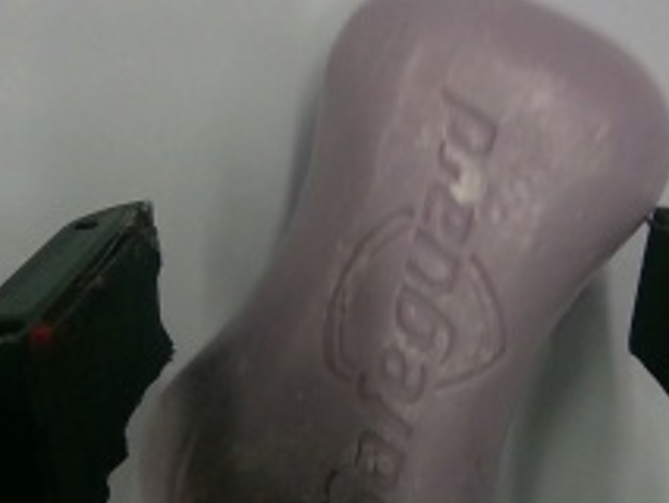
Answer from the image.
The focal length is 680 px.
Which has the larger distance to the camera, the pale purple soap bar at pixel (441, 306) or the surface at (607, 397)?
surface at (607, 397)
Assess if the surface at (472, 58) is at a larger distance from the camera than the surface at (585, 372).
No
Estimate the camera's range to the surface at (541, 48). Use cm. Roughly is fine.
9
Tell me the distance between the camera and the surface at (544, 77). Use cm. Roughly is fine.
9
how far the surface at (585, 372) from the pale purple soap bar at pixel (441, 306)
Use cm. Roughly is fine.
5
